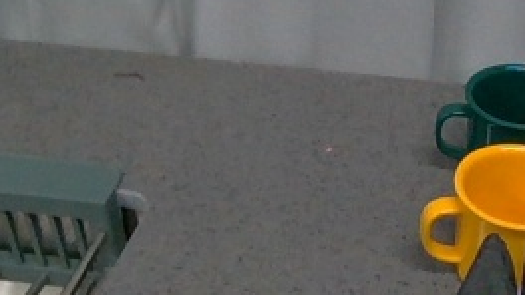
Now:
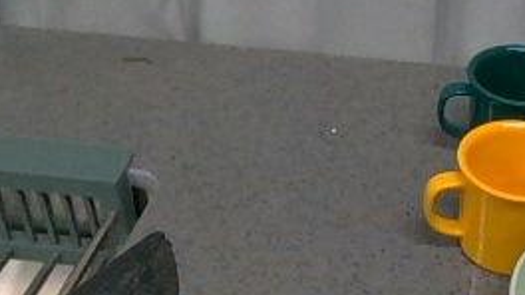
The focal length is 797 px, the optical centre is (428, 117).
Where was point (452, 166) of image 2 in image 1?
[449, 191]
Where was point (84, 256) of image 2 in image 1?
[72, 278]
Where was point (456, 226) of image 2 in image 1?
[453, 252]
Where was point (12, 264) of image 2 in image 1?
[0, 284]
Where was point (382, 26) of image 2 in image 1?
[379, 42]
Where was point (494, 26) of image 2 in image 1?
[492, 43]
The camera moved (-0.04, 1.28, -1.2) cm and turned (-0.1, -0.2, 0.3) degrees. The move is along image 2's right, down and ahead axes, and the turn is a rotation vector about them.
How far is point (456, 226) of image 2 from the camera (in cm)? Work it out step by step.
In image 1: (453, 252)
Lens distortion: small
Without the rotation = (453, 252) rotated by (0.1, 0.2, -0.3) degrees = (456, 250)
Parallax in y = 250 - 226 = 24 px
Pixels from centre = 250 - 117 = 133 px
Depth = (focal length * move down - pixels from centre * move ahead) / parallax = (797 * 1.28 - 133 * (-1.2)) / 24 = (1020.16 - (-159.6)) / 24 = 1179.76 / 24 = 49.2 cm
